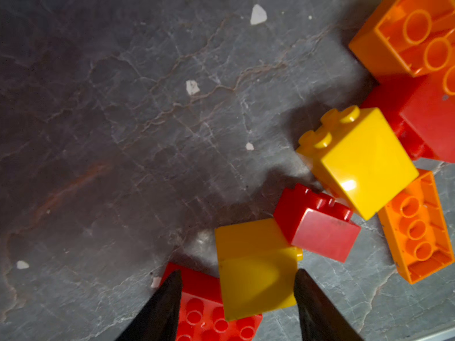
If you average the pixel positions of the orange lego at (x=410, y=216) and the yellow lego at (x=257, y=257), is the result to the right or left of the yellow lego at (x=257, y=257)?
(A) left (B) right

B

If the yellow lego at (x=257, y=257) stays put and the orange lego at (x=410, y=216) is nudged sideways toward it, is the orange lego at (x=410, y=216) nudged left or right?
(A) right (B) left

B

